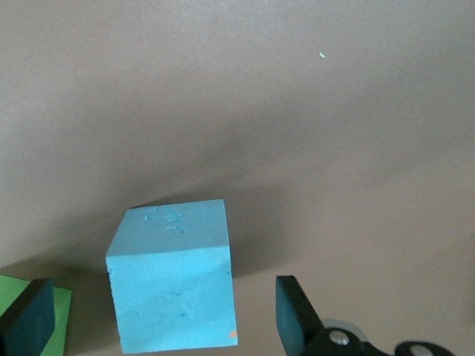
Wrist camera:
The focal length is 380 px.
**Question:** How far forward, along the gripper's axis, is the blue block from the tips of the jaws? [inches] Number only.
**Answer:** 0.8

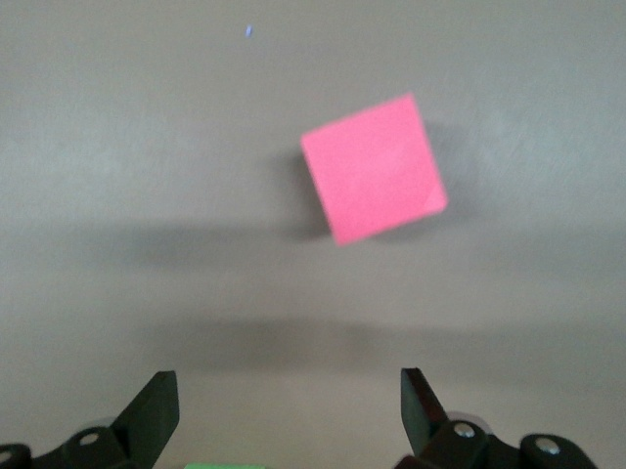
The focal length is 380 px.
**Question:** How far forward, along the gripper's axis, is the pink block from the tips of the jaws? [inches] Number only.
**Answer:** 1.5

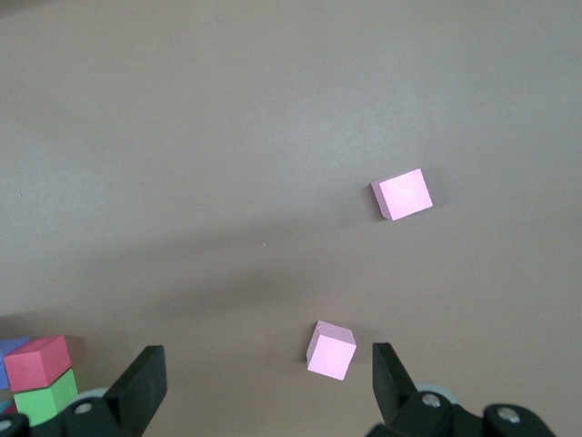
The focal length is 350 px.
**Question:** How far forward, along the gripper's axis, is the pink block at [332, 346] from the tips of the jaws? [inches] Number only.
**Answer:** 14.0

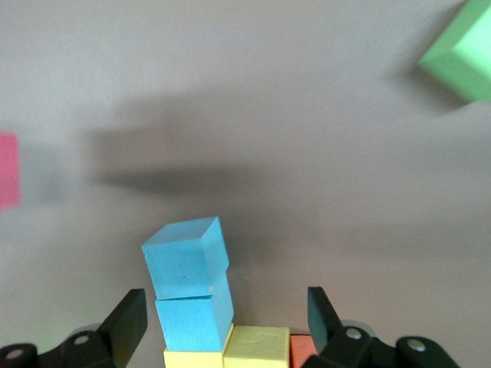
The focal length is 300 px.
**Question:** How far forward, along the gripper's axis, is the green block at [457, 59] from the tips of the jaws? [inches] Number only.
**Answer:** 2.4

